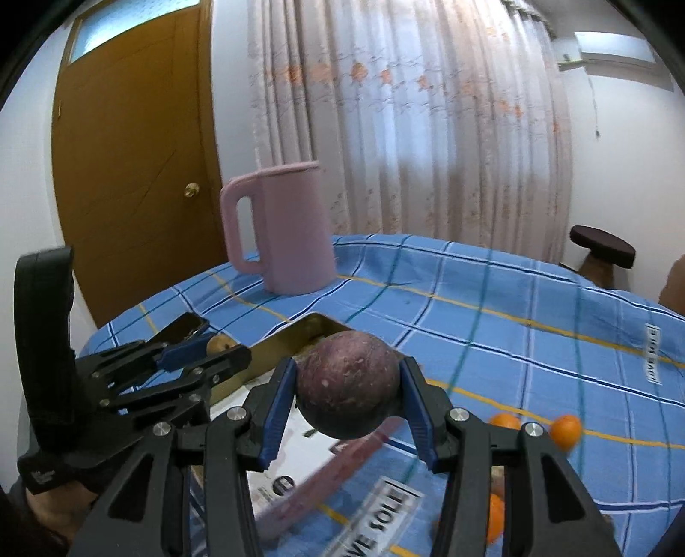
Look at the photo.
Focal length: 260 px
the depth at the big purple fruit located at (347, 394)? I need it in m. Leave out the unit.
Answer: 0.094
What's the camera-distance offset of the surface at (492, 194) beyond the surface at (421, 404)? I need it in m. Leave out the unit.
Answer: 1.182
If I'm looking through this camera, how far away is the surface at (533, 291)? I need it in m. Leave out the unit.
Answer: 0.309
